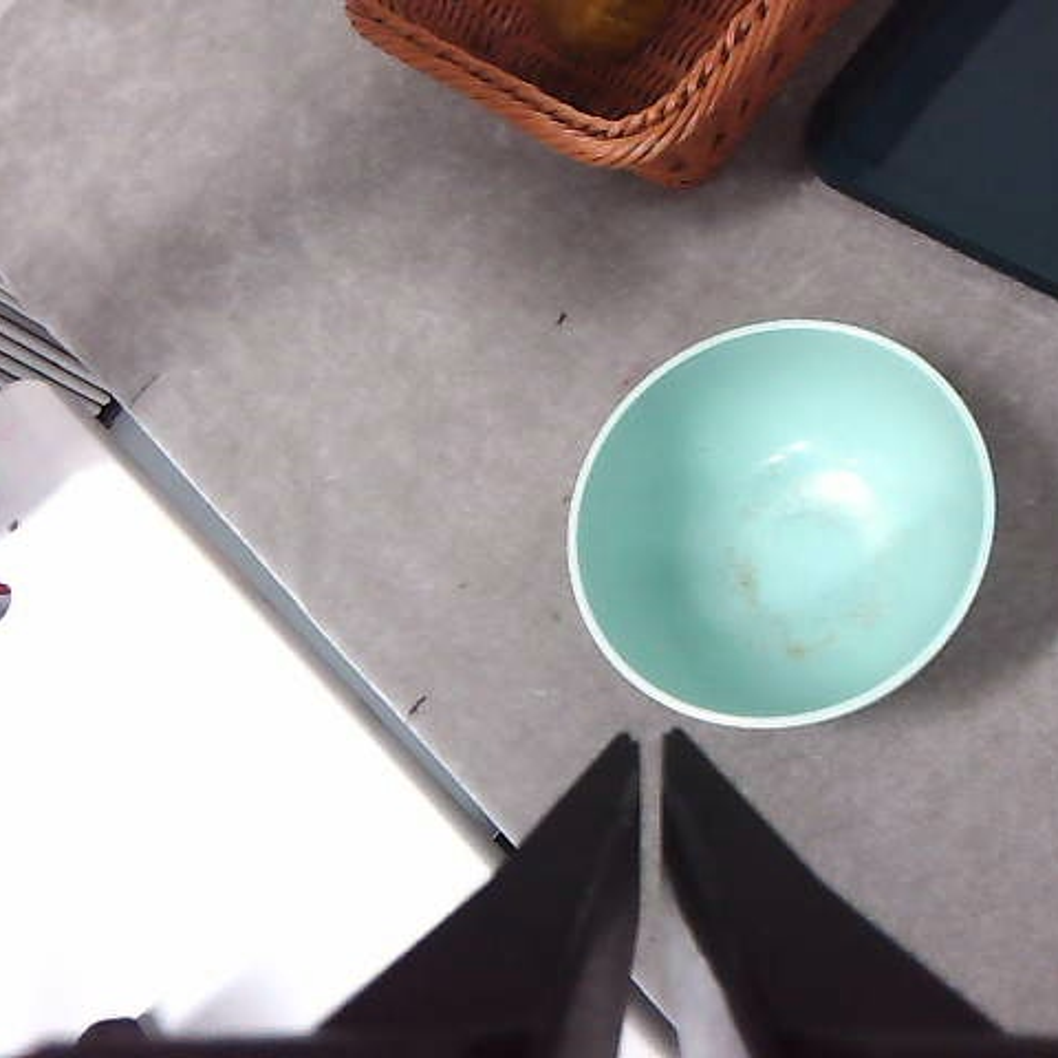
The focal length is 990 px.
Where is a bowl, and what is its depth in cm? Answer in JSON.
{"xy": [783, 508], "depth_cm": 33.5}
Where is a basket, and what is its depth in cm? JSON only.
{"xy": [664, 115], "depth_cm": 32.8}
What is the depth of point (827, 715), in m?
0.265
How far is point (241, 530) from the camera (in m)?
0.416
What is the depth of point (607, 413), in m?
0.373
